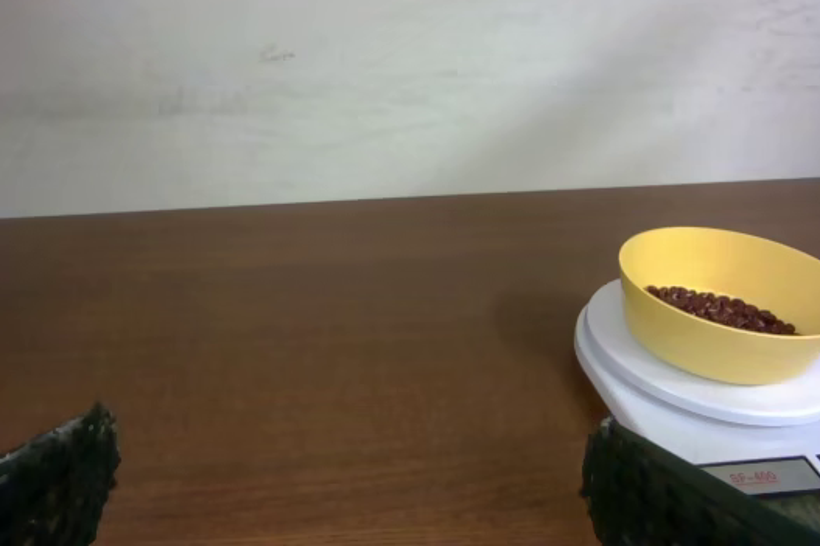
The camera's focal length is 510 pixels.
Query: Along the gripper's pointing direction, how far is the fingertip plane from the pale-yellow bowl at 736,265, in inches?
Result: To be level with the pale-yellow bowl at 736,265, the gripper must still advance 9.3 inches.
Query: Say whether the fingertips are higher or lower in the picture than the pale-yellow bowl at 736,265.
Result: The fingertips are lower in the picture.
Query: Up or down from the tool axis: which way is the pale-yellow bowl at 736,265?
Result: To aim directly at the pale-yellow bowl at 736,265, the end effector must shift, in its own frame, down.
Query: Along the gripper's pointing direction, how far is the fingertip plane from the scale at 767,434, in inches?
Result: To be level with the scale at 767,434, the gripper must still advance 5.3 inches.
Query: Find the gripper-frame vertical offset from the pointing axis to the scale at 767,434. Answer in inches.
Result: The gripper's vertical error to the scale at 767,434, expressed in its own frame, is 5.1 inches down.
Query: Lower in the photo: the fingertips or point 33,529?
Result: In the photo, point 33,529 appears lower than the fingertips.
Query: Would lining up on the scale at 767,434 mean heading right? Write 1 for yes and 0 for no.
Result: 1
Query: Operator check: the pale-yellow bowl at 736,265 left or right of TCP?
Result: The lateral correction needed for the pale-yellow bowl at 736,265 is to the right.
